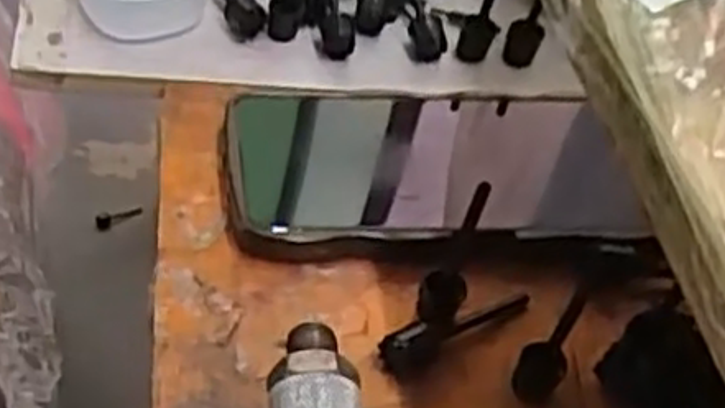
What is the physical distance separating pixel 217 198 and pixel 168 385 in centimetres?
8.6

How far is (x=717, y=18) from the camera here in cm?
27.4

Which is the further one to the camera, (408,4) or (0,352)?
(0,352)

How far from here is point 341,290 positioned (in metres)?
0.387

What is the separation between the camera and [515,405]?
368 millimetres

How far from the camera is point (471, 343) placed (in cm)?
38.0

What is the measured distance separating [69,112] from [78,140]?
0.166 ft

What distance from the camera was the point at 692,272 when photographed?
232 mm

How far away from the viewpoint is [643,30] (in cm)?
27.4

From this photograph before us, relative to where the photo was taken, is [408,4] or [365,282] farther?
[408,4]

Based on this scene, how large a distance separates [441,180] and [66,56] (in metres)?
0.214

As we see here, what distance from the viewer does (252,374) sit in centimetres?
36.1

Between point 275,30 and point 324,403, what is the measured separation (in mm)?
247

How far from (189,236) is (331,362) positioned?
5.26 inches

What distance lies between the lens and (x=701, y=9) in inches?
10.86

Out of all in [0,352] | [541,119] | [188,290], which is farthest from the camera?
[0,352]

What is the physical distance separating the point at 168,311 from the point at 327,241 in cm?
6.4

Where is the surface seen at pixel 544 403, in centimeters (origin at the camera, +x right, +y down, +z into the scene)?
(6.0, 6.7, 36.8)

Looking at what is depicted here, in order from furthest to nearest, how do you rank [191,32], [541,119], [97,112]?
[97,112], [541,119], [191,32]

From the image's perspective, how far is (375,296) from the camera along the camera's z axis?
389 mm

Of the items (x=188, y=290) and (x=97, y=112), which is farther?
(x=97, y=112)

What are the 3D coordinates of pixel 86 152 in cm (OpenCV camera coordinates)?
(-36.1, -6.9, 139.3)

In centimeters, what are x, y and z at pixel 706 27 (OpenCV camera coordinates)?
(7.9, -4.0, 27.3)
